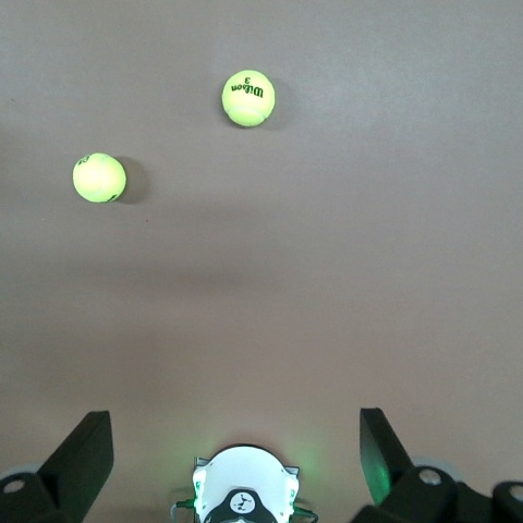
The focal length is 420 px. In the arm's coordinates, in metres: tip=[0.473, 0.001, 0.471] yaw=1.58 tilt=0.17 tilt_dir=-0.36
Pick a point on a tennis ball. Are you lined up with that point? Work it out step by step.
Tennis ball: pixel (247, 92)
Going straight down, the gripper lands at: (272, 216)
Gap right in the picture ≈ -0.028 m
Gap up in the picture ≈ 0.165 m
Picture right, in the arm's axes = (cos(yaw), sin(yaw)) = (cos(1.58), sin(1.58)) = (-0.009, 1.000)
Picture up, in the arm's axes = (-sin(yaw), cos(yaw)) = (-1.000, -0.009)
Move = gap right * picture right + gap up * picture up = -0.028 * (-0.009, 1.000) + 0.165 * (-1.000, -0.009) = (-0.165, -0.029) m
Target = tip + move = (0.473, 0.001) + (-0.165, -0.029) = (0.308, -0.028) m
Distance to move = sqrt((-0.165)^2 + (-0.029)^2) = 0.168 m
Lined up (within 0.02 m)? 0.168 >= 0.02, so no
